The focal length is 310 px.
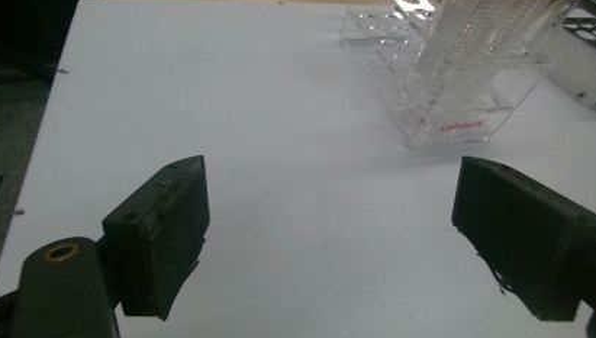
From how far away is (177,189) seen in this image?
7.8 cm

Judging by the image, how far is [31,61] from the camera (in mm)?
1076

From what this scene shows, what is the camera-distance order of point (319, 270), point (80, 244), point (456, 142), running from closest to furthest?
point (80, 244)
point (319, 270)
point (456, 142)

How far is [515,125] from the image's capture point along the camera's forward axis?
0.275 metres

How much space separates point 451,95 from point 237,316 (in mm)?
181

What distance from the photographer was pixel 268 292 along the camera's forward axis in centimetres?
15.2

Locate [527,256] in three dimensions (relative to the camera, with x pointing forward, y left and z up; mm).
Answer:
(75, -55, -21)

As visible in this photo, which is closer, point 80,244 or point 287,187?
point 80,244

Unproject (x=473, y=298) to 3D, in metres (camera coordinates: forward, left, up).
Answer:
(0.167, -0.093, -0.069)

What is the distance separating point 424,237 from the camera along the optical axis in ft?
0.612

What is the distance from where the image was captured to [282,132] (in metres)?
0.225

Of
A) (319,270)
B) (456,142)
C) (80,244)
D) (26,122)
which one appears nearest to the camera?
(80,244)

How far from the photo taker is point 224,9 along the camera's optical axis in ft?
1.082

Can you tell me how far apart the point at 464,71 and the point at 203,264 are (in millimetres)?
183

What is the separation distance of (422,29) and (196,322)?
8.49 inches

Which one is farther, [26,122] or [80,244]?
[26,122]

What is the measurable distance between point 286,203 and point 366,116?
108 mm

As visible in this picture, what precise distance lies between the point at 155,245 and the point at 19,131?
4.278ft

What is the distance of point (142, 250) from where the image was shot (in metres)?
0.065

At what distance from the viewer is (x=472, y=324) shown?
0.517 ft

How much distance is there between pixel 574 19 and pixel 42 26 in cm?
137.7

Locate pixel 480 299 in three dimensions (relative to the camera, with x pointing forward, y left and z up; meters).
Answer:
(0.167, -0.097, -0.070)

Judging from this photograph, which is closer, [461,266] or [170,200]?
[170,200]
